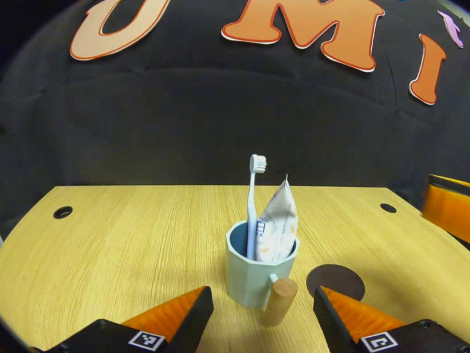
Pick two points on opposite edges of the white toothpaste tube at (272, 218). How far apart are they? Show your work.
True size ≈ 3.9 cm
Edges: (259, 217), (297, 220)
Size in the image = √((297 − 259)² + (220 − 217)²) = 38 px
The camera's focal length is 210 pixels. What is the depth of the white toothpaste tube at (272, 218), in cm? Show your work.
Distance from the camera = focal length × true size ÷ size in the image = 210 × 3.9 ÷ 38 = 21.6 cm
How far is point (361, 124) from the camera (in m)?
0.508
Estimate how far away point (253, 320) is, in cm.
21.7
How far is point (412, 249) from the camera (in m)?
0.384
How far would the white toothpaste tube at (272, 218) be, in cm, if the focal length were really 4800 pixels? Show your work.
Distance from the camera = focal length × true size ÷ size in the image = 4800 × 3.9 ÷ 38 = 492.6 cm
